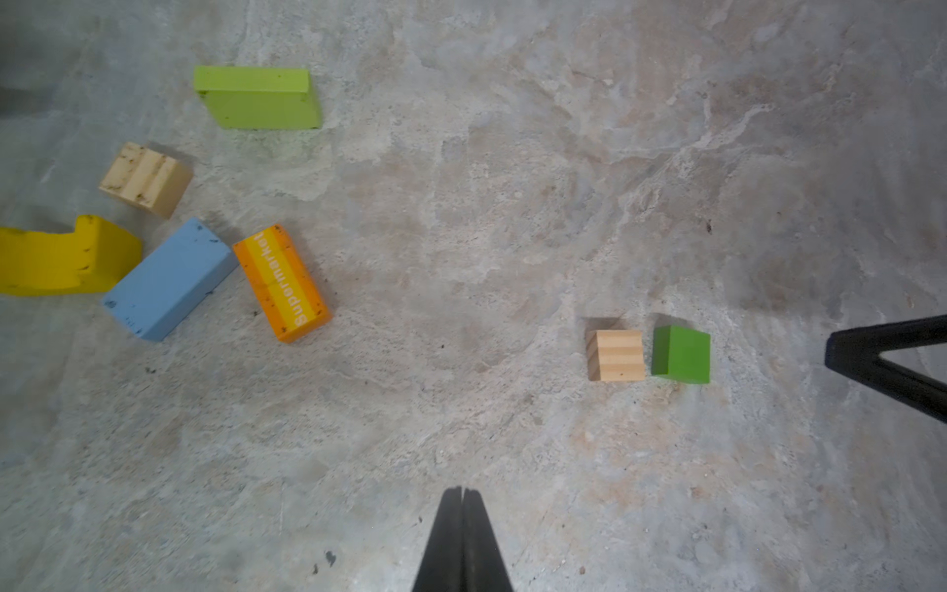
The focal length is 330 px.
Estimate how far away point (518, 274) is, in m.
0.221
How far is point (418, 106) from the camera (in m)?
0.233
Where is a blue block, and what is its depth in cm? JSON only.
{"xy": [169, 279], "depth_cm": 17.7}
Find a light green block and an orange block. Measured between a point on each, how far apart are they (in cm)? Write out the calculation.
Light green block: at (259, 97), depth ≈ 19.2 cm
Orange block: at (280, 281), depth ≈ 18.5 cm
Difference across the image ≈ 10.2 cm
Depth difference = 19.2 - 18.5 = 0.7 cm
Distance = sqrt(difference across the image^2 + depth difference^2) = sqrt(10.2^2 + 0.7^2) = 10.2 cm
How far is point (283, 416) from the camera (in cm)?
18.6
